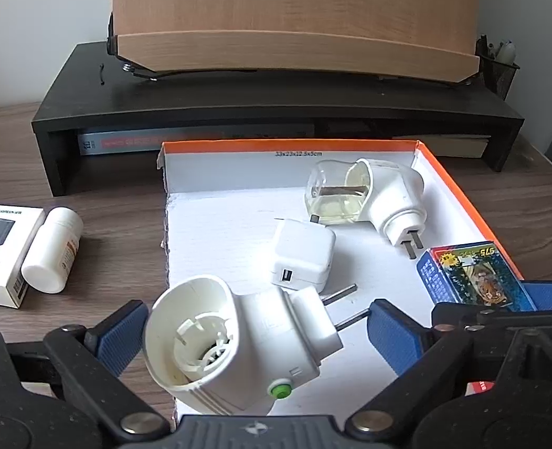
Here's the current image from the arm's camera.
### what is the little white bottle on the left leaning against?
a white box

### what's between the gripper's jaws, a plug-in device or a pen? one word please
device

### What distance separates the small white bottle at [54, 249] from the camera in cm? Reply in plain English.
The camera is 22.5 centimetres from the small white bottle at [54, 249].

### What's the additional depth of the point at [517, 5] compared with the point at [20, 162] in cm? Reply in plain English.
My estimate is 15.7 centimetres.

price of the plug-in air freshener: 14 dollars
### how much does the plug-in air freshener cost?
It costs 14 dollars.

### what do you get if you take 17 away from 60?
43

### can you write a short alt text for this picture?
A robot gripper reaches around a white plug-in device over a shallow box with an orange rim.

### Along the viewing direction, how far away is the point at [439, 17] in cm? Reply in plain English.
Around 35.2 centimetres.

